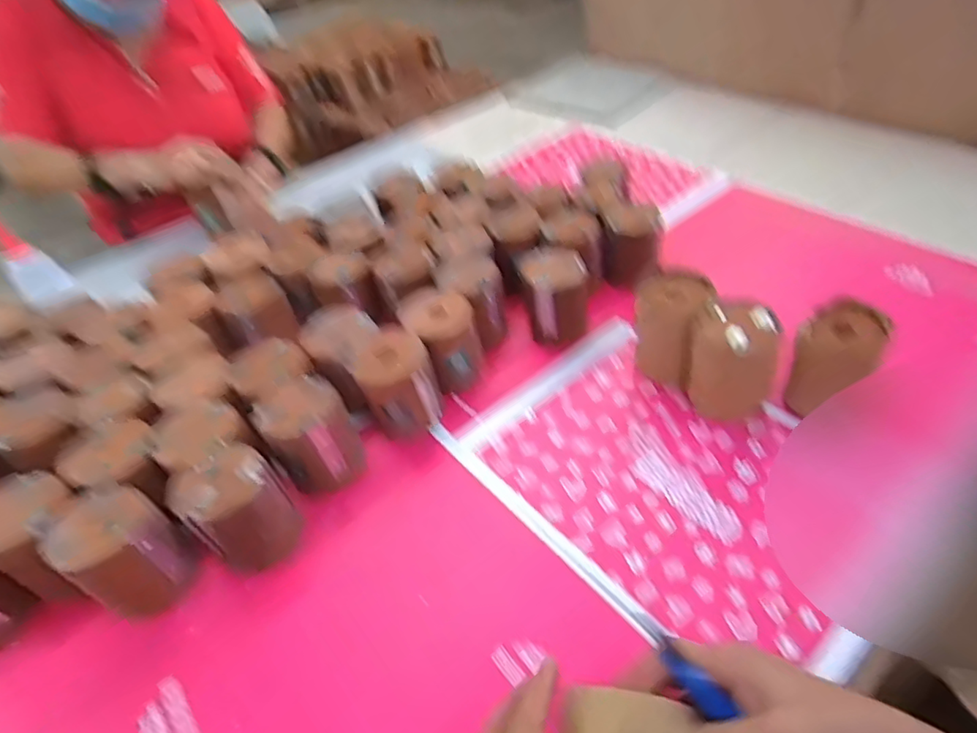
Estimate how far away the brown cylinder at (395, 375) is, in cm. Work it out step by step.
Opposite edges: (375, 334), (427, 430)
Actual size ≈ 12.4 cm
Size in pixels = √((427 − 375)² + (430 − 334)²) = 109 px
Focal length ≈ 580 px
Distance = focal length × actual size ÷ size in pixels = 580 × 12.4 ÷ 109 = 66.0 cm
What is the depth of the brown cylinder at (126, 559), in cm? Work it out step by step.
Opposite edges: (73, 505), (173, 605)
Actual size ≈ 13.1 cm
Size in pixels = √((173 − 73)² + (605 − 505)²) = 141 px
Distance = focal length × actual size ÷ size in pixels = 580 × 13.1 ÷ 141 = 53.9 cm
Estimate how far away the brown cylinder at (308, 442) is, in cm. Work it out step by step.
Opposite edges: (279, 386), (347, 485)
Actual size ≈ 12.6 cm
Size in pixels = √((347 − 279)² + (485 − 386)²) = 120 px
Distance = focal length × actual size ÷ size in pixels = 580 × 12.6 ÷ 120 = 60.9 cm
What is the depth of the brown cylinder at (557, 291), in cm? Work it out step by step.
Opposite edges: (552, 246), (552, 346)
Actual size ≈ 12.7 cm
Size in pixels = 346 − 246 = 100 px
Distance = focal length × actual size ÷ size in pixels = 580 × 12.7 ÷ 100 = 73.7 cm
